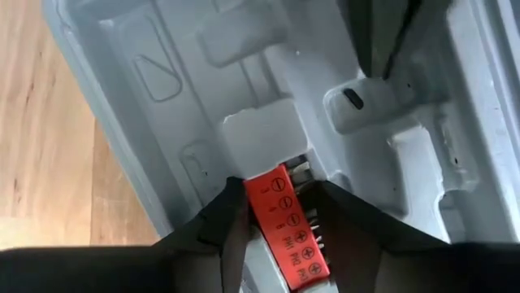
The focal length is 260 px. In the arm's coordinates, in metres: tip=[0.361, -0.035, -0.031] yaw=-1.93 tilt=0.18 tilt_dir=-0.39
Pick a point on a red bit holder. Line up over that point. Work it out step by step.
Red bit holder: at (284, 220)
Where the gripper would land: (285, 191)
Offset right in the picture ≈ -0.002 m
Offset up in the picture ≈ -0.007 m
Picture right, in the arm's axes = (cos(yaw), sin(yaw)) = (cos(-1.93), sin(-1.93)) = (-0.352, -0.936)
Picture up, in the arm's axes = (-sin(yaw), cos(yaw)) = (0.936, -0.352)
Move = offset right · picture right + offset up · picture up = -0.002 · (-0.352, -0.936) + (-0.007) · (0.936, -0.352) = (-0.006, 0.004) m
New position = tip + move = (0.361, -0.035) + (-0.006, 0.004) = (0.355, -0.031) m
Length of the move = √((-0.006)² + 0.004²) = 0.007 m
Already lined up (within 0.02 m)? 0.007 < 0.02, so yes
